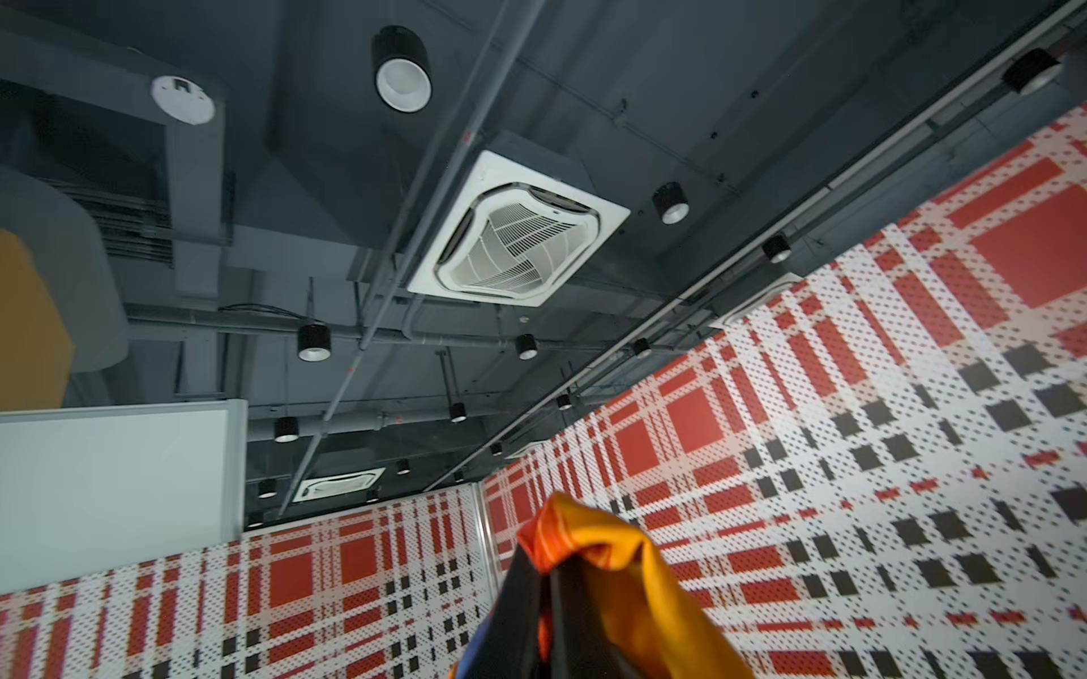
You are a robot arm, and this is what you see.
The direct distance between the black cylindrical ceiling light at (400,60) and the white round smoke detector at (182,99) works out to 77 centimetres.
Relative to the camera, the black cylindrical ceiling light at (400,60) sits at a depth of 108 centimetres.
